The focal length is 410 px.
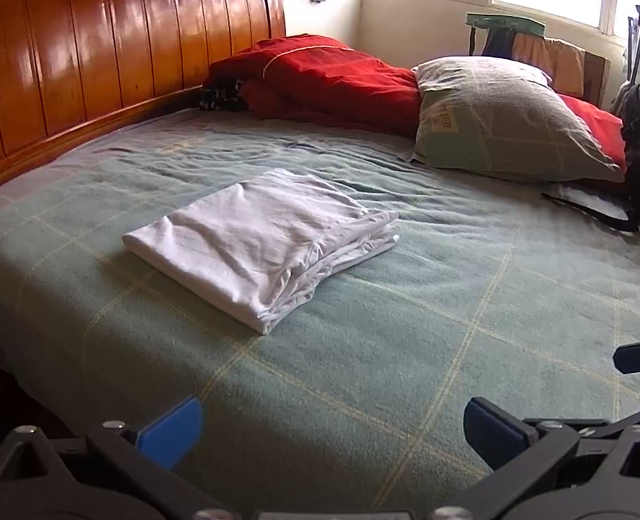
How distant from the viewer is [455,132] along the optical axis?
0.771 m

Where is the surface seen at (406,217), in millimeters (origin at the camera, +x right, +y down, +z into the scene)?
(121, -61, 564)

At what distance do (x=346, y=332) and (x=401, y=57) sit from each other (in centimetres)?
254.8

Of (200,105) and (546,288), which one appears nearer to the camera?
(546,288)

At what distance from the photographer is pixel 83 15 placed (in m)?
0.773

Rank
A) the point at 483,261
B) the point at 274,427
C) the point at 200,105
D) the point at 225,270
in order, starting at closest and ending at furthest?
the point at 274,427, the point at 225,270, the point at 483,261, the point at 200,105

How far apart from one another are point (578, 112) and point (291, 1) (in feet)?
4.778

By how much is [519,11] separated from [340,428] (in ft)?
8.719

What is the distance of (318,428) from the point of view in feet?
0.898

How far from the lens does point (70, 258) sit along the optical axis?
0.442 m

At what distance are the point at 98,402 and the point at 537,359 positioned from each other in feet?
1.459

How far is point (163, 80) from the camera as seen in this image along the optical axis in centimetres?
109.1

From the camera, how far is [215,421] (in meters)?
0.290

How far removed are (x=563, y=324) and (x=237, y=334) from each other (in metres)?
0.330

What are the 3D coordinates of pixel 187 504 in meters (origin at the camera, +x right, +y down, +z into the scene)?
(-0.025, 0.044, 0.062)

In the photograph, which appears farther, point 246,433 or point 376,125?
point 376,125

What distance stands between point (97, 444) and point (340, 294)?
12.95 inches

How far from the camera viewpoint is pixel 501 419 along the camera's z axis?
0.106 meters

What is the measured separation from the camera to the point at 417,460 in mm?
251

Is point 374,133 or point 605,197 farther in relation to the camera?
point 374,133

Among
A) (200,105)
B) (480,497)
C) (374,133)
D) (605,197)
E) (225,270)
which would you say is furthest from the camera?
(200,105)

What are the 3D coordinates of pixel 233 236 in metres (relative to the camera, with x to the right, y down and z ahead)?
(-0.096, -0.027, 0.445)

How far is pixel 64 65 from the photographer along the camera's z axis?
2.554ft
